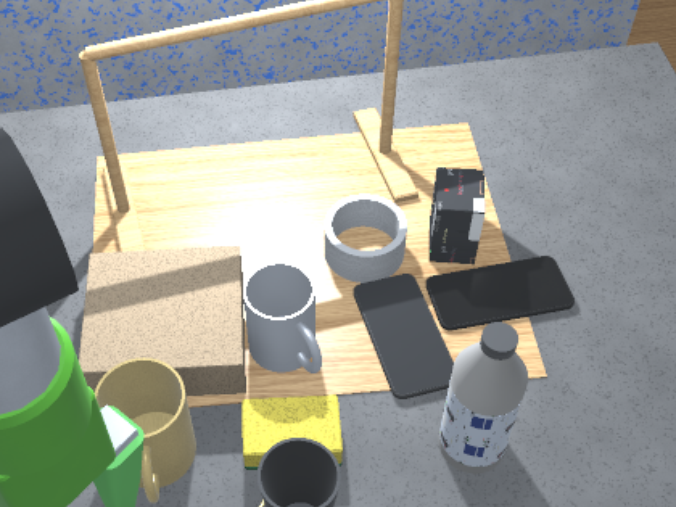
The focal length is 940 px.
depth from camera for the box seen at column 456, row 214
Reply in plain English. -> Roughly 1036 mm.
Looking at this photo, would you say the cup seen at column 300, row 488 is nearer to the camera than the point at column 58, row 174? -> yes
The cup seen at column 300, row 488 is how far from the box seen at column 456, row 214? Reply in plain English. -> Straight line: 340 mm.
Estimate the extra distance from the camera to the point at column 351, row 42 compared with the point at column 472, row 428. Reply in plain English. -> My estimate is 511 mm.
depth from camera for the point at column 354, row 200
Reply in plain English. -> 1096 mm.
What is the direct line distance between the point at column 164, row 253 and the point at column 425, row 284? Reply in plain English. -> About 294 mm apart.
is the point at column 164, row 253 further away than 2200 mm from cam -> no
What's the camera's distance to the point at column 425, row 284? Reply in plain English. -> 1077 mm.
